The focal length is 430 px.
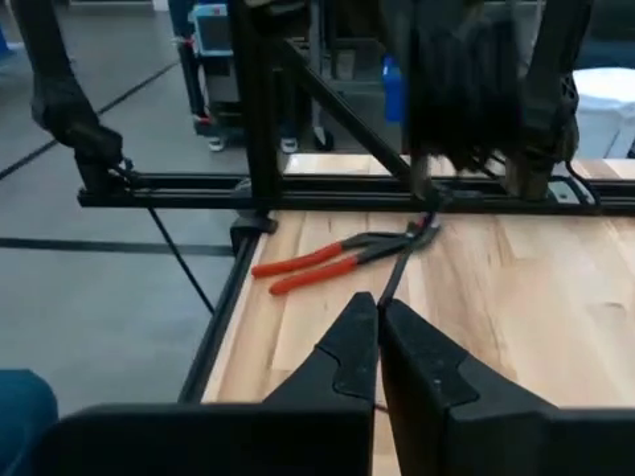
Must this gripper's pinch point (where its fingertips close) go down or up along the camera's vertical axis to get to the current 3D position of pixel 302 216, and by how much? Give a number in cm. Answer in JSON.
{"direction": "up", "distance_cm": 4.9}

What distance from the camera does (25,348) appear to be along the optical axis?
55.78 inches

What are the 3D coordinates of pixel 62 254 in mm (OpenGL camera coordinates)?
(-1057, -69, -1822)

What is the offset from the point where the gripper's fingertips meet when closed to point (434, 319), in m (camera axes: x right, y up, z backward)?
(0.102, -0.063, -0.317)

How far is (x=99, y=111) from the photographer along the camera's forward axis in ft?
10.63

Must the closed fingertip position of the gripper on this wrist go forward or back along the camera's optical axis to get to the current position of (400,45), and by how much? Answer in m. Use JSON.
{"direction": "forward", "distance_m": 0.040}

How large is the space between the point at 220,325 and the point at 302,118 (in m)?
2.23

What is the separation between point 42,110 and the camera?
21.29 inches

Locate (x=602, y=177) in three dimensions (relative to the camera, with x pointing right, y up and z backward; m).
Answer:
(0.436, 0.092, -0.630)

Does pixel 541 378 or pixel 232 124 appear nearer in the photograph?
pixel 541 378

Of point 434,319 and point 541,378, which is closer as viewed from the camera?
point 541,378

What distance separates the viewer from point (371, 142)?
538 mm

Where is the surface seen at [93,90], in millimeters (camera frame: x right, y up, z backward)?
(-1871, 1233, -3655)

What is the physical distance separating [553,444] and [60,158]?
9.966 feet

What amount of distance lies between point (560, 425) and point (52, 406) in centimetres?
71.1

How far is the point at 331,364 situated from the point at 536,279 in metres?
0.47

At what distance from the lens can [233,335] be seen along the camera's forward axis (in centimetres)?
42.1

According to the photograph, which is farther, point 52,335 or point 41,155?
point 41,155

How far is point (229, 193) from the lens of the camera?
0.62 meters

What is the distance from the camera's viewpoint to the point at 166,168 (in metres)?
2.42

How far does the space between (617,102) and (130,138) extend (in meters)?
2.63

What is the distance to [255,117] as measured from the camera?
527 millimetres

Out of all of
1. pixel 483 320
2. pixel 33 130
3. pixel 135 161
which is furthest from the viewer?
pixel 33 130

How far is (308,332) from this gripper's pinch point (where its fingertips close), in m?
0.32

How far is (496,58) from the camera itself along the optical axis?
13.6 cm

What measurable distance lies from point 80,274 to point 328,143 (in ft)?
4.67

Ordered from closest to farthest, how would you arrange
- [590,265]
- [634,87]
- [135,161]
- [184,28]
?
[590,265]
[634,87]
[184,28]
[135,161]
